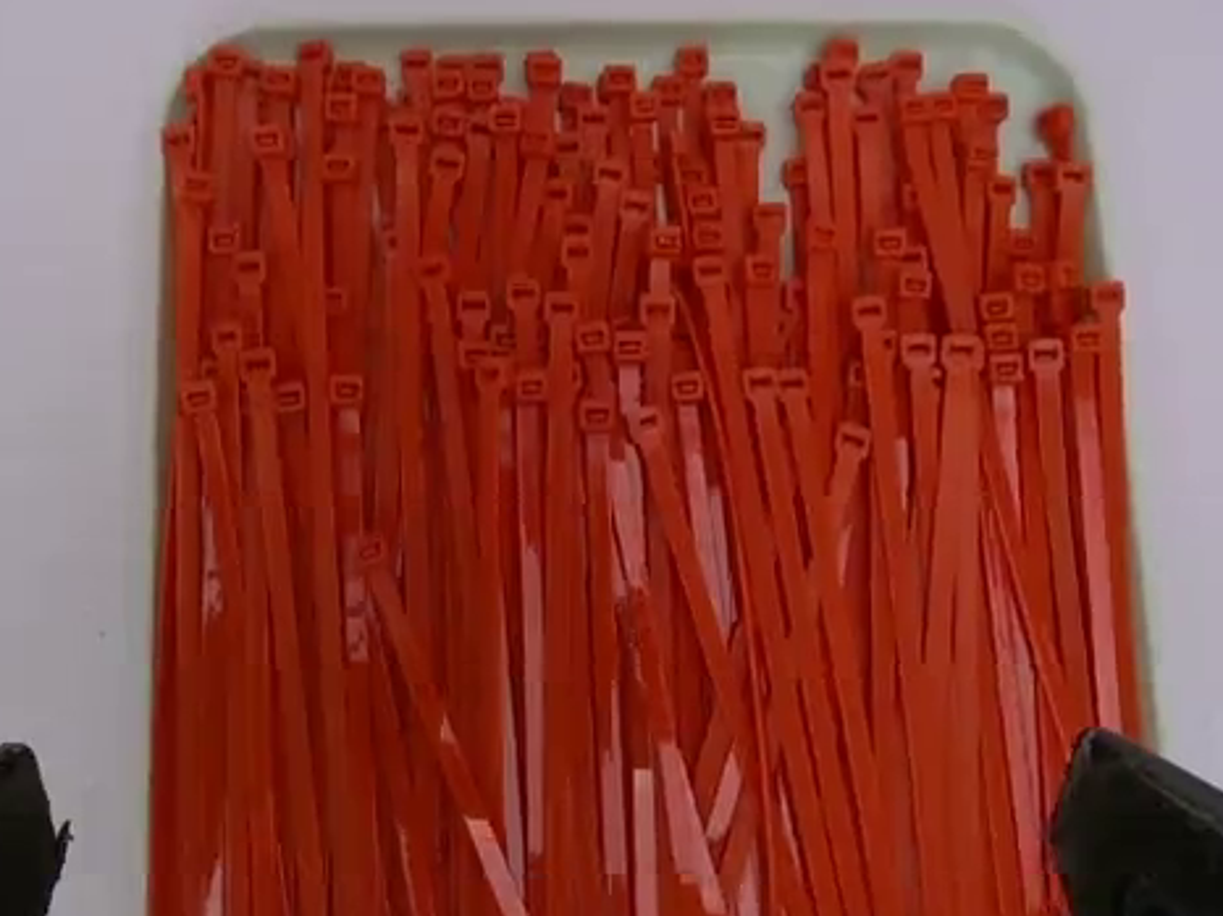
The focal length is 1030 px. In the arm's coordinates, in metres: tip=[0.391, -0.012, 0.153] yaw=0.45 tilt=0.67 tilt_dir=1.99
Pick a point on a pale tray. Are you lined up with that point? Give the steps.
Pale tray: pixel (767, 40)
Spot straight below the gripper: (538, 699)
Gap right in the picture ≈ 0.067 m
Gap up in the picture ≈ 0.185 m
Picture right, in the arm's axes = (cos(yaw), sin(yaw)) = (cos(0.45), sin(0.45)) = (0.900, 0.435)
Picture up, in the arm's axes = (-sin(yaw), cos(yaw)) = (-0.435, 0.900)
Move = gap right × picture right + gap up × picture up = 0.067 × (0.900, 0.435) + 0.185 × (-0.435, 0.900) = (-0.020, 0.196) m
Goal = tip + move = (0.391, -0.012) + (-0.020, 0.196) = (0.371, 0.184) m
Length of the move = √((-0.020)² + 0.196²) = 0.197 m
Lined up (within 0.02 m)? 0.197 ≥ 0.02, so no
